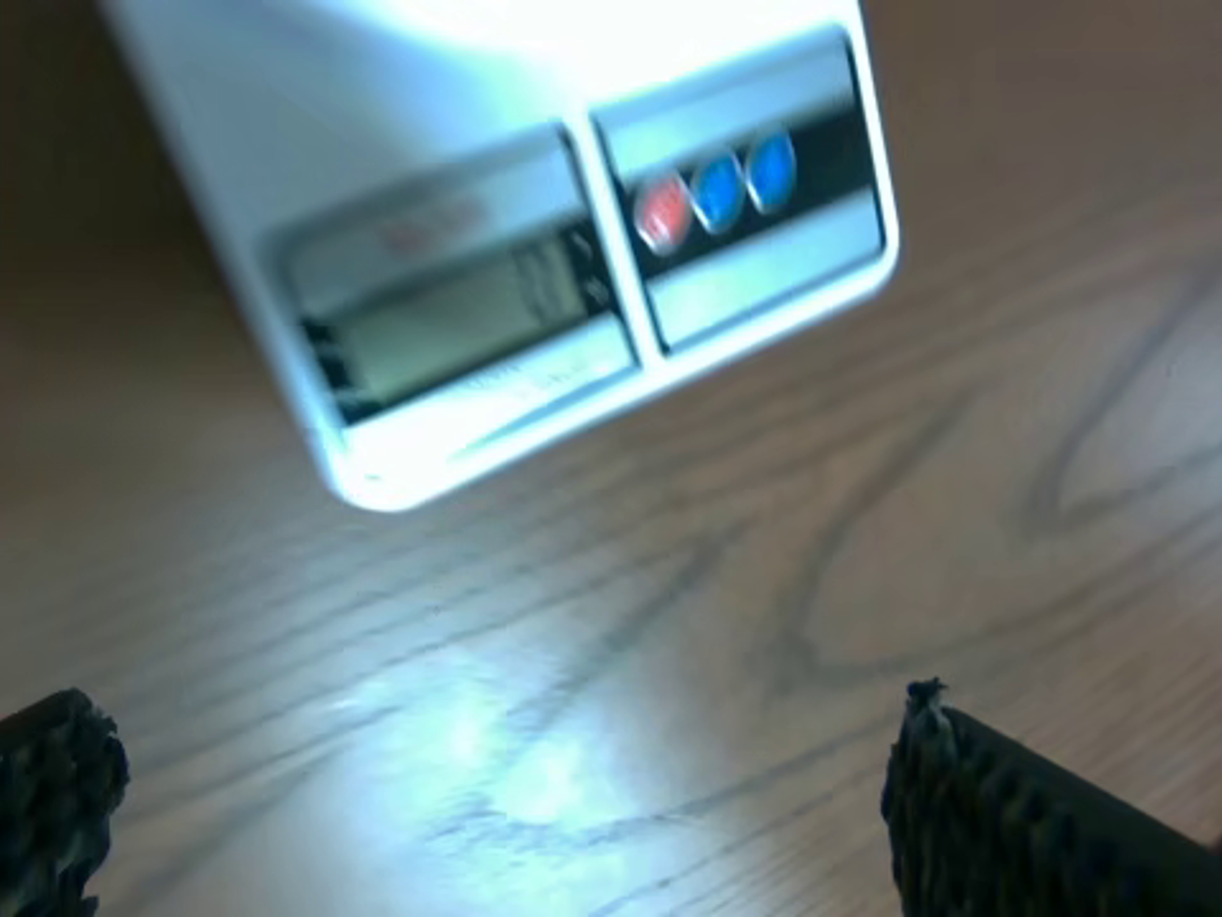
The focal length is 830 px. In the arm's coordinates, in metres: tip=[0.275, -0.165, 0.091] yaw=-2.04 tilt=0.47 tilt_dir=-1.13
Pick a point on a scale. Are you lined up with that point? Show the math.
Scale: at (543, 194)
Spot straight below the gripper: (373, 564)
Gap right in the picture ≈ 0.034 m
Gap up in the picture ≈ 0.082 m
Picture right, in the arm's axes = (cos(yaw), sin(yaw)) = (cos(-2.04), sin(-2.04)) = (-0.452, -0.892)
Picture up, in the arm's axes = (-sin(yaw), cos(yaw)) = (0.892, -0.452)
Move = gap right × picture right + gap up × picture up = 0.034 × (-0.452, -0.892) + 0.082 × (0.892, -0.452) = (0.058, -0.067) m
New position = tip + move = (0.275, -0.165) + (0.058, -0.067) = (0.333, -0.232) m
Length of the move = √(0.058² + (-0.067)²) = 0.089 m
Lined up (within 0.02 m)? 0.089 ≥ 0.02, so no
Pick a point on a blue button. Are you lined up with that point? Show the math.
Blue button: at (775, 151)
Spot straight below the gripper: (373, 564)
Gap right in the picture ≈ 0.089 m
Gap up in the picture ≈ 0.096 m
Picture right, in the arm's axes = (cos(yaw), sin(yaw)) = (cos(-2.04), sin(-2.04)) = (-0.452, -0.892)
Picture up, in the arm's axes = (-sin(yaw), cos(yaw)) = (0.892, -0.452)
Move = gap right × picture right + gap up × picture up = 0.089 × (-0.452, -0.892) + 0.096 × (0.892, -0.452) = (0.045, -0.123) m
New position = tip + move = (0.275, -0.165) + (0.045, -0.123) = (0.320, -0.288) m
Length of the move = √(0.045² + (-0.123)²) = 0.131 m
Lined up (within 0.02 m)? 0.131 ≥ 0.02, so no
